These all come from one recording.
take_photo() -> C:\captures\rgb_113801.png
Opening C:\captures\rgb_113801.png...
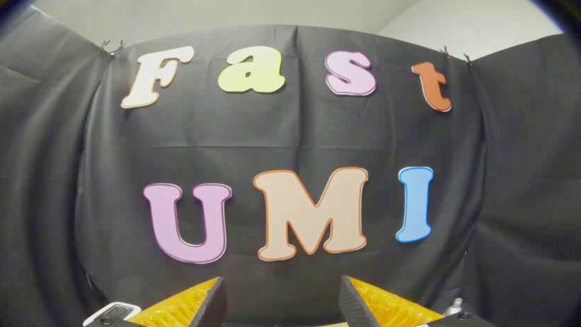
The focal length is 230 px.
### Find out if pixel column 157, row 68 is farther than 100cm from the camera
No

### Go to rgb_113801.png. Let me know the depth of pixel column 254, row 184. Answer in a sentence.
It's roughly 68.1cm from the lens.

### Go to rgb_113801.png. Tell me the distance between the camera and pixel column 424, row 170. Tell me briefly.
Close to 75.6cm.

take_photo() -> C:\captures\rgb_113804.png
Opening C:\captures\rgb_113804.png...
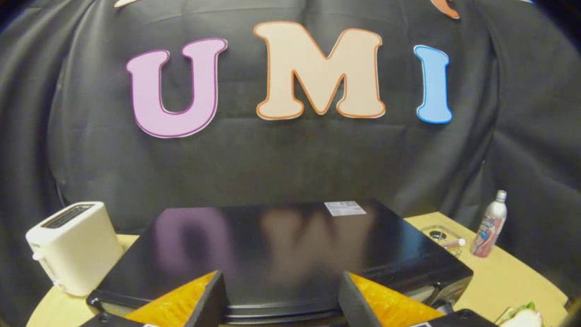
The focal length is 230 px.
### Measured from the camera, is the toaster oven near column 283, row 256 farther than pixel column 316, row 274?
Yes

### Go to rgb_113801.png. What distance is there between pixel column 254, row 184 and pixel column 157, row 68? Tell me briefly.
About 64.9cm, straight-line.

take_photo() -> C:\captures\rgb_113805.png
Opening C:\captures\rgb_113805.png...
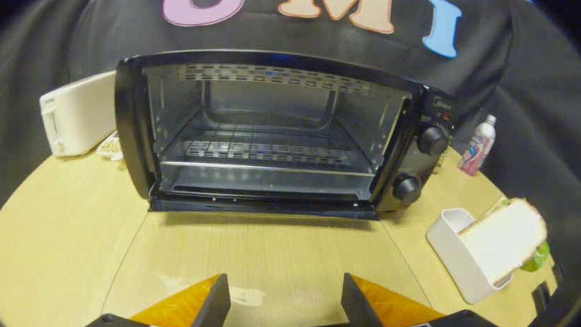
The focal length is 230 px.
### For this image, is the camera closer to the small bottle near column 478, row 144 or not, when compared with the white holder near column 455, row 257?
No

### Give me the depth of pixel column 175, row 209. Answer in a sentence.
It's about 21.1cm away.

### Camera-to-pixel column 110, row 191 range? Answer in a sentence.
It's about 25.2cm away.

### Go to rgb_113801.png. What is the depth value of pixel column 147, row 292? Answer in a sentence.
I'd estimate 59.2cm.

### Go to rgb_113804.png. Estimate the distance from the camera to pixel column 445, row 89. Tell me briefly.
63.0cm.

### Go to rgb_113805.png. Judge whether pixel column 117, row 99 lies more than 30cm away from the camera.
No

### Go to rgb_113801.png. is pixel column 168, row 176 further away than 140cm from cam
No

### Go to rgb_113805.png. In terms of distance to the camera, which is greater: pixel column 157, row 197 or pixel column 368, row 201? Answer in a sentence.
The more distant is pixel column 368, row 201.

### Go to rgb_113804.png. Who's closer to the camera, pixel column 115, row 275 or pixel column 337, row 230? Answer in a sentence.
Pretty sure it's pixel column 115, row 275.

